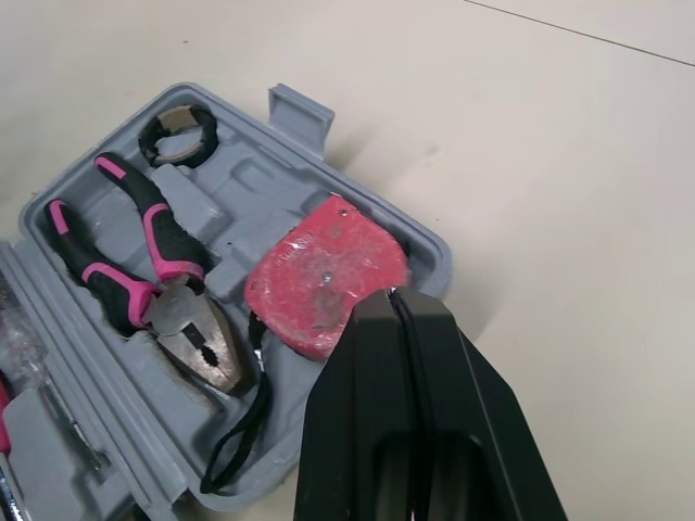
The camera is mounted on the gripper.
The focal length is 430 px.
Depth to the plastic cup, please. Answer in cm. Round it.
plastic cup not found

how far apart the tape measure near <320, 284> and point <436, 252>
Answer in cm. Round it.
4

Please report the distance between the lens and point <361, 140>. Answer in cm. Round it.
23

